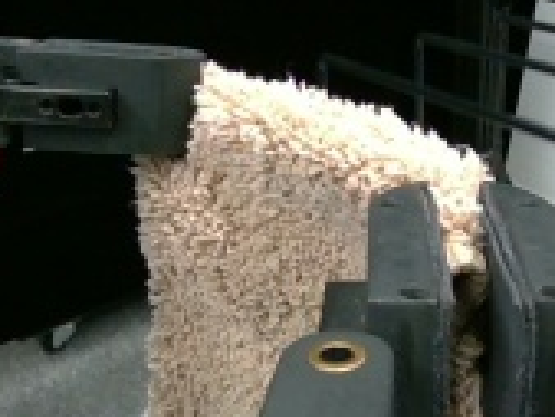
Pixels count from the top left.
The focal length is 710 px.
Q1. Determine whether the point at x=369, y=343 or the point at x=550, y=14 is closer to the camera. Tell me briefly.
A1. The point at x=369, y=343, I think.

Q2. Depth estimate for the point at x=47, y=316, please. [m] A rough figure will do. Tell me briefly.
A2. Depth: 1.5 meters.

Q3. Say the depth of the point at x=18, y=159. [m] A rough figure will do. Tell me briefly.
A3. Maybe 1.3 meters.

Q4. Is the point at x=330, y=270 in front of the point at x=405, y=70, as seen from the camera?
A4. yes

Q5. Estimate how far from the lens the point at x=546, y=41 is. [m] A rough figure will do. Tell me briefly.
A5. The point at x=546, y=41 sits about 1.6 meters away.

Q6. For the log: distance between the point at x=18, y=159 and the point at x=546, y=41, in m? A rough figure will do. Tell me briefly.
A6. My estimate is 1.1 meters.

